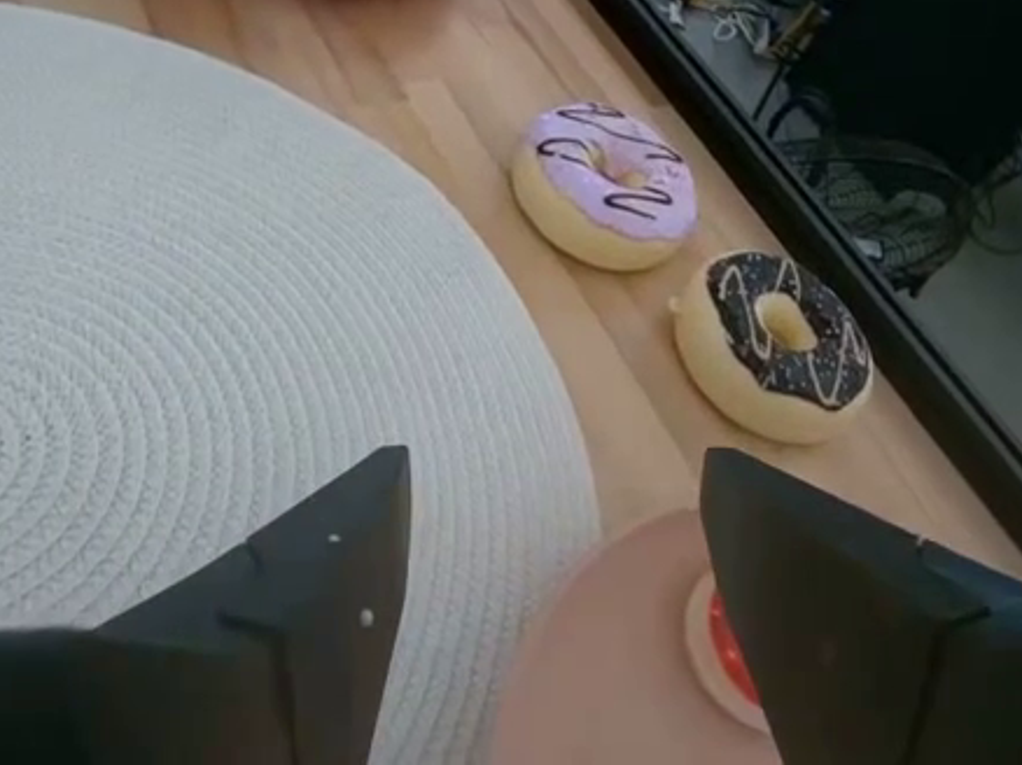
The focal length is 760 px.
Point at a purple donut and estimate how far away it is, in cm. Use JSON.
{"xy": [598, 148], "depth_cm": 31.9}
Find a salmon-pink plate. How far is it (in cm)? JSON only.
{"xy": [607, 703], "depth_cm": 21.1}
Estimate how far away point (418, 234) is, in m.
0.286
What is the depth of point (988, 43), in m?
1.727
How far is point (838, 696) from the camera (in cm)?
7.4
